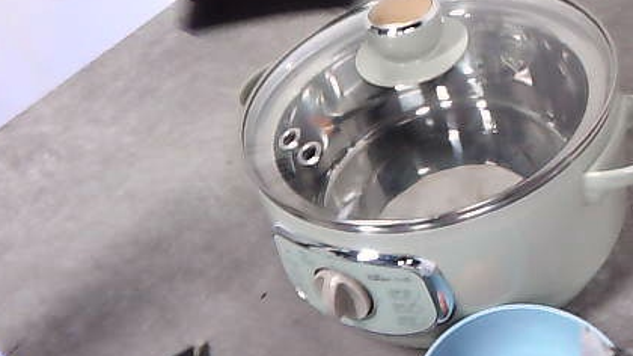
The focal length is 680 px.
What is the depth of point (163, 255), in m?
0.582
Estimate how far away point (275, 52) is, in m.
0.767
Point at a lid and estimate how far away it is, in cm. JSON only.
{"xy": [440, 101], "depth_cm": 49.9}
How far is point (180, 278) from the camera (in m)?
0.559
